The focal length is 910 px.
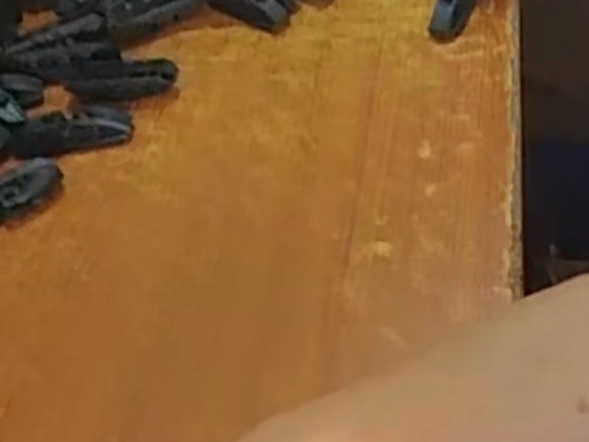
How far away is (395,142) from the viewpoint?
530mm

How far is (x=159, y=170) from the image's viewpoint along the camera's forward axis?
1.829ft

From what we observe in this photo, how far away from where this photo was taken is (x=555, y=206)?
985 millimetres

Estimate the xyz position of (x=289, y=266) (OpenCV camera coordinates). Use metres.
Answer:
(-0.001, 0.023, 0.491)

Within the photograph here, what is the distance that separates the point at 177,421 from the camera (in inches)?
17.24

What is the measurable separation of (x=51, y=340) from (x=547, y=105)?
1.707 feet

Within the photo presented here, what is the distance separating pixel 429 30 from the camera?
1.966 feet

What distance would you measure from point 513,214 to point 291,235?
0.394 ft

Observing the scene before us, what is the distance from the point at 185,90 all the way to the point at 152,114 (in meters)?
0.03

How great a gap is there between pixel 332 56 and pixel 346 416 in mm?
303

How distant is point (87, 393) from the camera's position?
0.46 metres

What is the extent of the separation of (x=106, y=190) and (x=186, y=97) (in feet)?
0.28

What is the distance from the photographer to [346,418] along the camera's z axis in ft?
1.19

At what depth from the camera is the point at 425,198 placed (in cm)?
49.6

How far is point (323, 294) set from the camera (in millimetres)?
474

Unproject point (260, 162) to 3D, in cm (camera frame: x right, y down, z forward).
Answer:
(-1.9, -3.5, 54.4)

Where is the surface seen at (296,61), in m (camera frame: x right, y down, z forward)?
(0.002, -0.105, 0.603)

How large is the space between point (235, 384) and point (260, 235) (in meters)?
0.09
